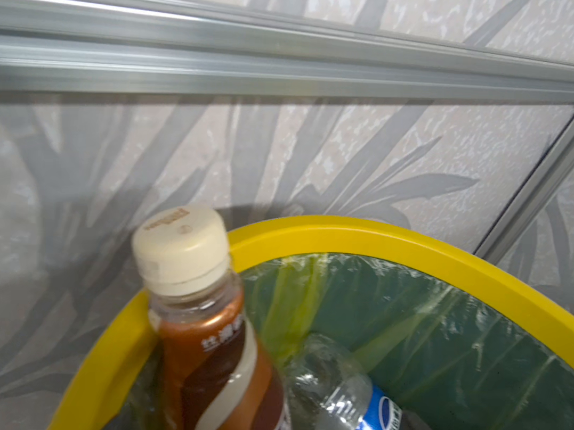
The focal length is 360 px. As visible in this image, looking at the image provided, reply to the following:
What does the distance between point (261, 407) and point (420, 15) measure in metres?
0.262

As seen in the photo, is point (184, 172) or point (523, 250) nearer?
point (184, 172)

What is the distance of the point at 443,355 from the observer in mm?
235

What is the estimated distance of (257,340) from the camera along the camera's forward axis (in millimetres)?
146

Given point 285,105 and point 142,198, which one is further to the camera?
point 285,105

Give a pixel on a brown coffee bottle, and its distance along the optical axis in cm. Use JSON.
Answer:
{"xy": [225, 410], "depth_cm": 13.1}

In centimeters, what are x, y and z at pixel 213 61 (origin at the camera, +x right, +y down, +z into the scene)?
(-3.4, -6.4, 16.3)

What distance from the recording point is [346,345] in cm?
24.8

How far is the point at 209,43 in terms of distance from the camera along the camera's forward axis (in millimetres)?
160

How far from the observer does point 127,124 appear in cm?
19.0

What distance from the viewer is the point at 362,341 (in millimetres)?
248

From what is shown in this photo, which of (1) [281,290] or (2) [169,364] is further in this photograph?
(1) [281,290]

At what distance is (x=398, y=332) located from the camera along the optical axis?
0.241 m

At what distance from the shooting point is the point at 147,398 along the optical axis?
139mm

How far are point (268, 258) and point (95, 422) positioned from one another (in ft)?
0.362

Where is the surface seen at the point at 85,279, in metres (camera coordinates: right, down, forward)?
(-0.136, 0.041, 0.231)

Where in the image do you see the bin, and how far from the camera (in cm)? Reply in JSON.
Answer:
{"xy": [475, 272], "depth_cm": 21.9}

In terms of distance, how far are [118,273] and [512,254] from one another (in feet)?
2.093

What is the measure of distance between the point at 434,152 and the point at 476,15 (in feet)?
0.417
